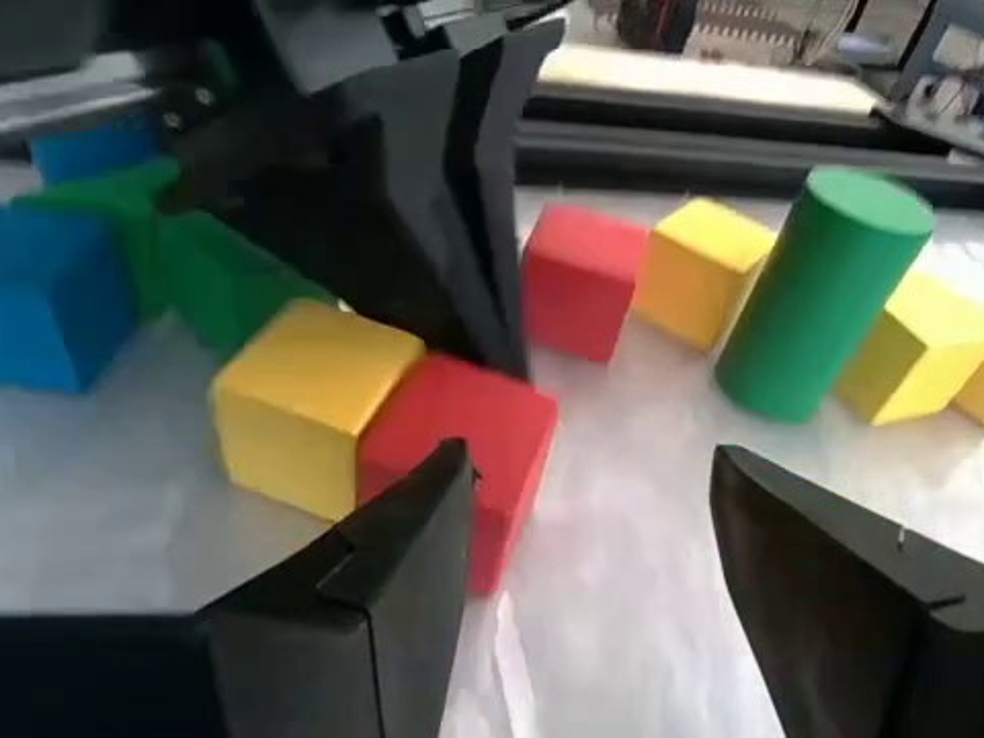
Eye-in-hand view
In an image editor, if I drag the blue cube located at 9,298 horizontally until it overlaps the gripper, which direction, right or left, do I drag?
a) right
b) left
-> a
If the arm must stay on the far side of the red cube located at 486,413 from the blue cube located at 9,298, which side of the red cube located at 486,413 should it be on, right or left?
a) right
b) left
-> a
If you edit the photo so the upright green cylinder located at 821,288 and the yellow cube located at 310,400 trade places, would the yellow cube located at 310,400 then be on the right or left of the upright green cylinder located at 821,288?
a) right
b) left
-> a
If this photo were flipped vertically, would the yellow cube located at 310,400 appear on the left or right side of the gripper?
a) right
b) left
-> b
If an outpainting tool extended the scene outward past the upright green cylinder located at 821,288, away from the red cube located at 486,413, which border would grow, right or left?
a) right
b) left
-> a
